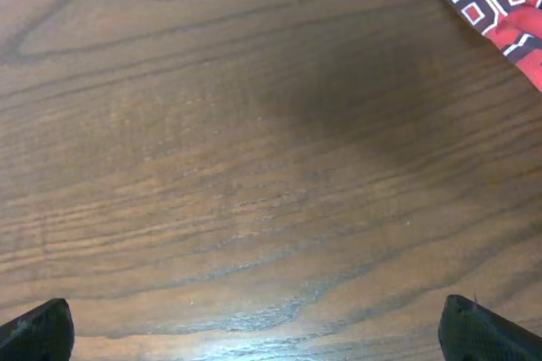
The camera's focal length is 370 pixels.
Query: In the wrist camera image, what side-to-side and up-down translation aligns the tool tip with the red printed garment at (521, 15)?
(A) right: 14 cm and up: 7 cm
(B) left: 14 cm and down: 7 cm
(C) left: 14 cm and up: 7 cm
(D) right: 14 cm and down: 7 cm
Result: (A)
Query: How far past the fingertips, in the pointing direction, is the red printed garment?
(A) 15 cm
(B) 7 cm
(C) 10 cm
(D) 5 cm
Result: (A)
